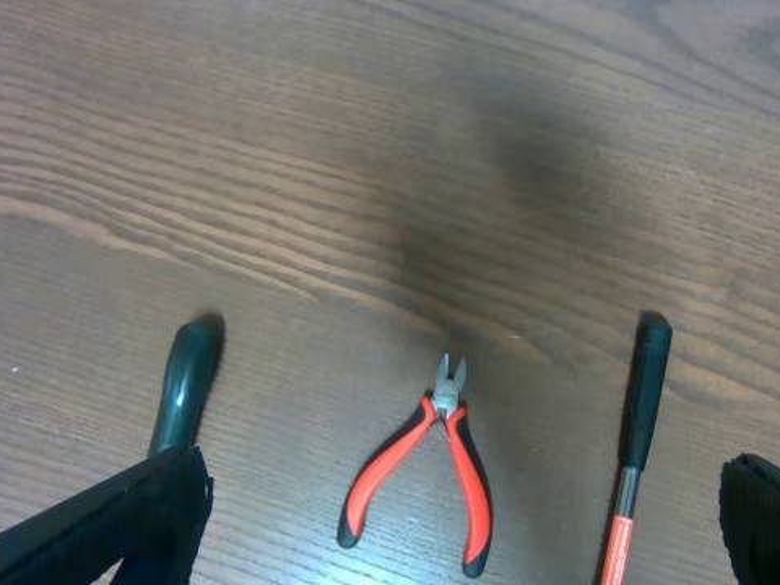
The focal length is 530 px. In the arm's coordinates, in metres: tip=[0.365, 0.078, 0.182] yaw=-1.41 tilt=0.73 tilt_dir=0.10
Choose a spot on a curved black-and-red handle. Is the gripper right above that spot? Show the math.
Curved black-and-red handle: at (392, 452)
Spot straight below the gripper: (442, 454)
Offset right in the picture ≈ -0.026 m
Offset up in the picture ≈ 0.001 m
Picture right, in the arm's axes = (cos(yaw), sin(yaw)) = (cos(-1.41), sin(-1.41)) = (0.160, -0.987)
Picture up, in the arm's axes = (-sin(yaw), cos(yaw)) = (0.987, 0.160)
Move = offset right × picture right + offset up × picture up = -0.026 × (0.160, -0.987) + 0.001 × (0.987, 0.160) = (-0.003, 0.026) m
Goal = tip + move = (0.365, 0.078) + (-0.003, 0.026) = (0.362, 0.104) m
Length of the move = √((-0.003)² + 0.026²) = 0.026 m
Lined up (within 0.02 m)? 0.026 ≥ 0.02, so no
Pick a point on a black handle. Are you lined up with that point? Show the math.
Black handle: at (194, 358)
Spot straight below the gripper: (442, 454)
Offset right in the picture ≈ -0.127 m
Offset up in the picture ≈ 0.045 m
Picture right, in the arm's axes = (cos(yaw), sin(yaw)) = (cos(-1.41), sin(-1.41)) = (0.160, -0.987)
Picture up, in the arm's axes = (-sin(yaw), cos(yaw)) = (0.987, 0.160)
Move = offset right × picture right + offset up × picture up = -0.127 × (0.160, -0.987) + 0.045 × (0.987, 0.160) = (0.024, 0.133) m
Goal = tip + move = (0.365, 0.078) + (0.024, 0.133) = (0.389, 0.211) m
Length of the move = √(0.024² + 0.133²) = 0.135 m
Lined up (within 0.02 m)? 0.135 ≥ 0.02, so no
